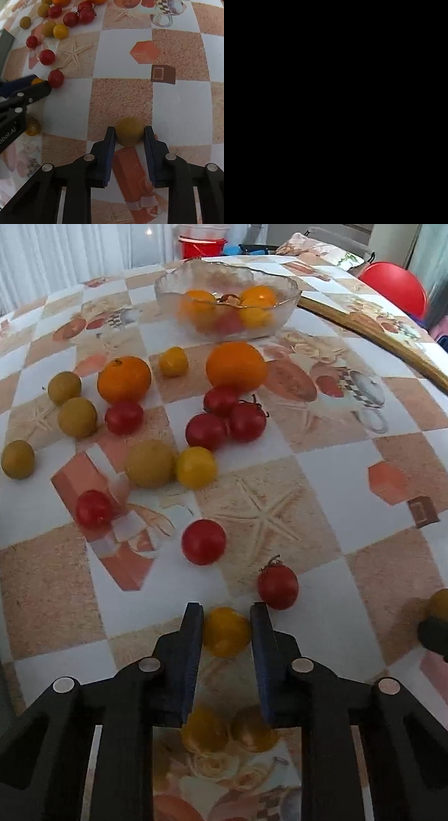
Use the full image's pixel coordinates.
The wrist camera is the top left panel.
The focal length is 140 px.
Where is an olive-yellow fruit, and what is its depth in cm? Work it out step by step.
Location: (129, 131)
Edges: (115, 132), (143, 131)
Size in pixels = sqrt((143 - 115)^2 + (132 - 131)^2) = 28 px
True size: about 2.3 cm
Distance from the camera = focal length * true size / size in pixels = 140 * 2.3 / 28 = 11.5 cm
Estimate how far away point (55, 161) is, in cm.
13.2
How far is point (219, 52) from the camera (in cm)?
13.9
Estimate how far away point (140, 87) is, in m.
0.141
